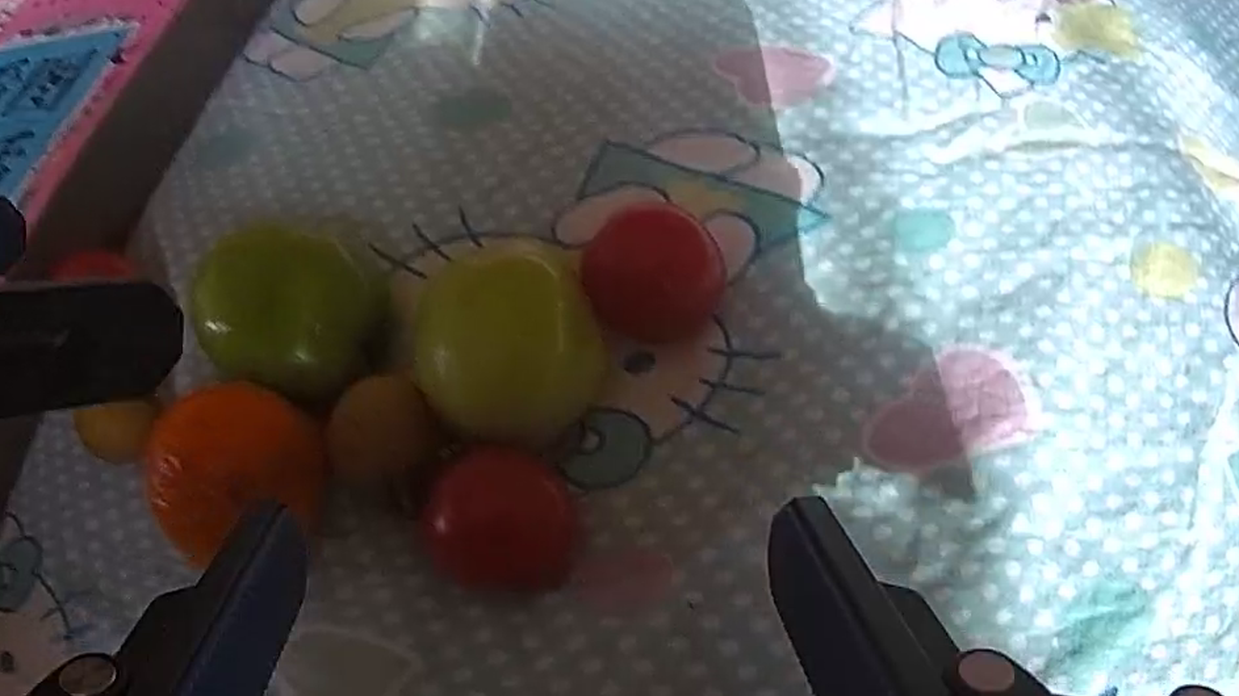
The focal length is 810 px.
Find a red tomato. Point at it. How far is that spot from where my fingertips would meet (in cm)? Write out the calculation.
Where the fingertips would meet: pixel (549, 522), depth ≈ 12.9 cm
Red tomato: pixel (497, 520), depth ≈ 14.5 cm
Forward = object depth - fingertip depth = 14.5 - 12.9 = 1.6 cm
Right of the fingertips ≈ -1.0 cm
Down from the fingertips ≈ 0.4 cm
Straight-line distance = sqrt(forward^2 + right^2 + down^2) = sqrt(1.6^2 + (-1.0)^2 + 0.4^2) = 1.9 cm
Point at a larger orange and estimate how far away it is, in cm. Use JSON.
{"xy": [226, 449], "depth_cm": 15.2}
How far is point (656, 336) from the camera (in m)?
0.18
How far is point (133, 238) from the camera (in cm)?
23.1
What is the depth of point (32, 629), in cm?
16.1
